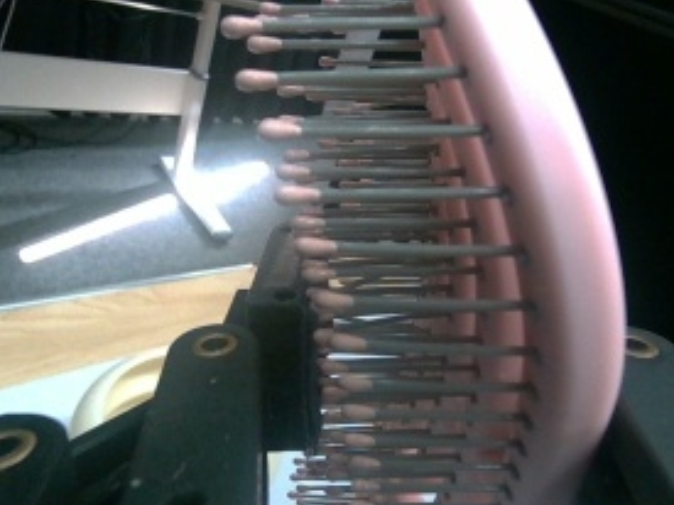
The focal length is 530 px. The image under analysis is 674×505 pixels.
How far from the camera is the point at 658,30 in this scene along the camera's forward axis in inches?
40.21

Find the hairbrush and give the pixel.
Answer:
(508, 253)

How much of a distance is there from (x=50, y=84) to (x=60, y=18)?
272 mm

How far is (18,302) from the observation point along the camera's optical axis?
1221 mm

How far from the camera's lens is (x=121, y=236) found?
152.4 centimetres

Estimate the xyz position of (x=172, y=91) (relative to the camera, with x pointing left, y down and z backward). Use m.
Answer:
(0.517, -0.506, -1.670)

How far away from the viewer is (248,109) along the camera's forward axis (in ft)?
7.782

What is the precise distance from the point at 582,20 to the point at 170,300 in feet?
3.659

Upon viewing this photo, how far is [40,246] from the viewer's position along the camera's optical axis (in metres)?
1.390

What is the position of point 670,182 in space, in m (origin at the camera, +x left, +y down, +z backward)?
(-0.675, -0.142, -1.061)

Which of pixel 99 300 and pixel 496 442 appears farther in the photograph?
pixel 99 300

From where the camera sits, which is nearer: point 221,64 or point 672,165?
point 672,165

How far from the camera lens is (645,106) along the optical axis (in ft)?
3.537

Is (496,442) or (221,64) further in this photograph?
(221,64)

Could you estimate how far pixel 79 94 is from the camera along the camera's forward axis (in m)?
1.518

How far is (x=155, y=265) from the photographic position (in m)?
1.470

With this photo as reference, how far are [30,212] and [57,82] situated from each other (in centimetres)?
36.8

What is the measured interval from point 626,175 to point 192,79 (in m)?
1.246
